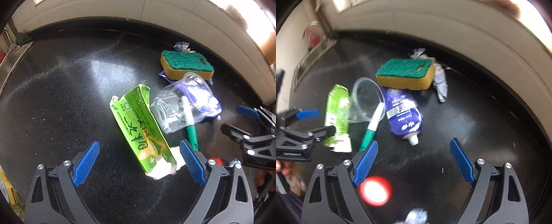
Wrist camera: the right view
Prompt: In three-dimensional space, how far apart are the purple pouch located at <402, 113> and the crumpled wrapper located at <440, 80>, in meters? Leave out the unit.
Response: 0.089

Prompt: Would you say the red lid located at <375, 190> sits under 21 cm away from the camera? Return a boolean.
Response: true

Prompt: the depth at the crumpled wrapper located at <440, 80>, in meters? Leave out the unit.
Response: 0.181

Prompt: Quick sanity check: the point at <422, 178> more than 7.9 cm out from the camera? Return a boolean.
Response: true

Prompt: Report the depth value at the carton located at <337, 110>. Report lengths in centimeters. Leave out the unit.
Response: 15.3

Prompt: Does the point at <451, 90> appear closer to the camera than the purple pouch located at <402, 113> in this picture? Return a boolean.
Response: false

